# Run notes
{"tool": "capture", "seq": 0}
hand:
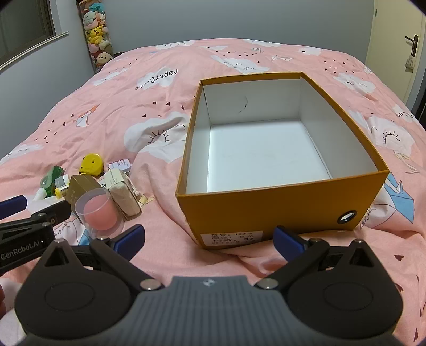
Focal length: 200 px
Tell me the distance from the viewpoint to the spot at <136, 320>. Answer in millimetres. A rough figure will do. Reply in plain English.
The photo places the spot at <136, 320> at a depth of 39 mm.

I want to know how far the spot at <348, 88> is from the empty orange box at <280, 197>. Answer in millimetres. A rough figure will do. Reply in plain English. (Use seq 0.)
The estimated distance from the empty orange box at <280, 197> to the spot at <348, 88> is 812 mm.

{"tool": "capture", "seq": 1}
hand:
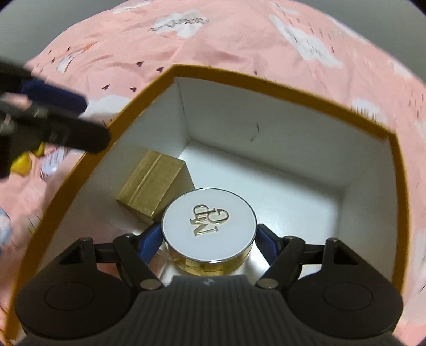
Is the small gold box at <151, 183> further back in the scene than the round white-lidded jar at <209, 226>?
Yes.

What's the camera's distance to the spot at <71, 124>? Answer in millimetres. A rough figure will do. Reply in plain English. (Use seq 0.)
The camera sees the spot at <71, 124> at a depth of 530 mm.

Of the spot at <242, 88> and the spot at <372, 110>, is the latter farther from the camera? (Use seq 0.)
Yes.

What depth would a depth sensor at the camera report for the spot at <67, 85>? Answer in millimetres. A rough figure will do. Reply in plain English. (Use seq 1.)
From where the picture was taken, the spot at <67, 85> is about 274 mm away.

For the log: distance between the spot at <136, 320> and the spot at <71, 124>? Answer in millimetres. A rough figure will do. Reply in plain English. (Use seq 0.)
A straight line from the spot at <136, 320> to the spot at <71, 124> would be 695 mm long.

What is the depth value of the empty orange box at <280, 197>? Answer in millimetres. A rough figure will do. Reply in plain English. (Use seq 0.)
The camera's distance to the empty orange box at <280, 197> comes out to 172 mm.

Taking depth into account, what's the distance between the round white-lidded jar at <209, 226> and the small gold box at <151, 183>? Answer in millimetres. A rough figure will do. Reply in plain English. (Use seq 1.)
A straight line from the round white-lidded jar at <209, 226> to the small gold box at <151, 183> would be 69 mm long.

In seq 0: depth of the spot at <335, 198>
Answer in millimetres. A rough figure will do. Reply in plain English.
In camera coordinates, the spot at <335, 198> has a depth of 170 mm.

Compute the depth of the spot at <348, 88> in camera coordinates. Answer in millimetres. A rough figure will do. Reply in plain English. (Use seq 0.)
Measured from the camera, the spot at <348, 88> is 631 mm away.

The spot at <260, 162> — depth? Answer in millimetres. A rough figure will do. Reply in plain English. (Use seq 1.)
The camera's distance to the spot at <260, 162> comes out to 233 mm.

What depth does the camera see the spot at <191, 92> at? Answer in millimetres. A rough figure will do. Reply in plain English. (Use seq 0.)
The spot at <191, 92> has a depth from the camera of 577 mm.

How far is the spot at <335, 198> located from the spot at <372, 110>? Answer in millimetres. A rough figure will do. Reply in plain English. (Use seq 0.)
A string stretched from the spot at <335, 198> to the spot at <372, 110> would measure 607 mm.

